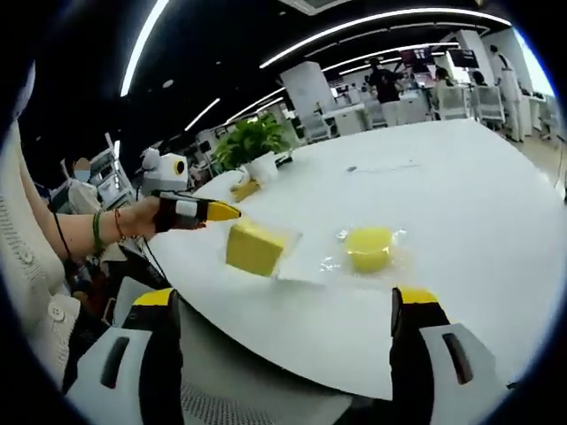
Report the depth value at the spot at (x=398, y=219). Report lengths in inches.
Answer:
about 12.7 inches
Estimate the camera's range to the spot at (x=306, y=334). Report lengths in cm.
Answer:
about 21.7 centimetres
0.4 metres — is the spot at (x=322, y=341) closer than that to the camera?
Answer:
yes
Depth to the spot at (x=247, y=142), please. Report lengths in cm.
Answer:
about 72.9 centimetres
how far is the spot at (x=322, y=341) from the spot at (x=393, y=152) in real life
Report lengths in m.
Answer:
about 0.662 metres
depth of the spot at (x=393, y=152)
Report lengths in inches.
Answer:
about 23.4 inches
